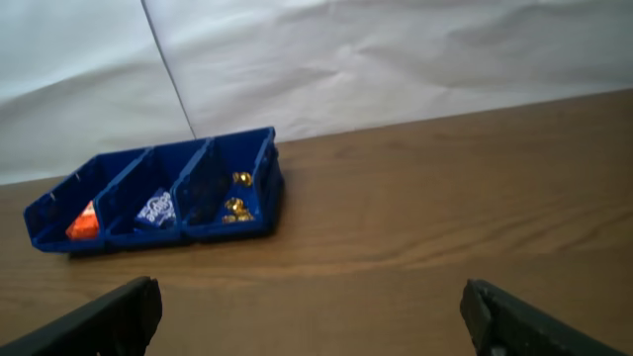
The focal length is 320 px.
(1) depth of the point at (x=254, y=319)
Report lengths in m. Answer in a sentence.
Solution: I'd estimate 0.29 meters.
(2) The point at (x=349, y=219) is how far from the camera, in m? Tell me briefly.
Solution: Maybe 0.39 meters.
(3) How much distance separates the camera from the point at (x=308, y=174), in m? Tell me briefly.
Solution: Maybe 0.50 meters.
(4) What distance separates the point at (x=428, y=78) from the camera, in m? Tell me briefly.
Solution: Roughly 0.56 meters.
(5) What's the camera depth reading for the point at (x=202, y=165), in m? Tell me briefly.
Solution: Depth: 0.42 meters.
(6) Estimate the distance between the camera and the point at (x=282, y=227). Report lengths in m. Answer in a sentence.
Solution: I'd estimate 0.40 meters.
(7) Is the camera more than 0.2 meters away from the point at (x=182, y=248)?
Solution: Yes
